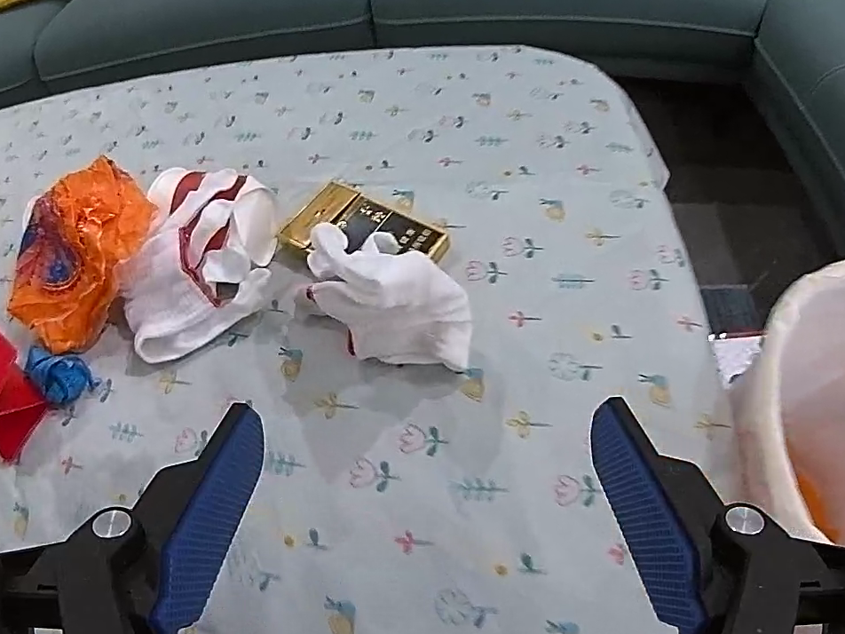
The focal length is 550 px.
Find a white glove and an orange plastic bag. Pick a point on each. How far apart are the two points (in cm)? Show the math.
White glove: at (398, 297), depth ≈ 23.4 cm
Orange plastic bag: at (75, 245), depth ≈ 27.3 cm
Difference across the image ≈ 19.5 cm
Depth difference = 27.3 - 23.4 = 3.9 cm
Total distance = sqrt(difference across the image^2 + depth difference^2) = sqrt(19.5^2 + 3.9^2) = 19.9 cm
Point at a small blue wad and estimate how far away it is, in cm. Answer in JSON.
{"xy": [64, 376], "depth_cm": 26.2}
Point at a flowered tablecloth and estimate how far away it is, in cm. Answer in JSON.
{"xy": [426, 474], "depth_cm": 24.3}
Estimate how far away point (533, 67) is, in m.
0.46
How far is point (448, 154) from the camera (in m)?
0.38
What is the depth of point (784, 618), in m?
0.05
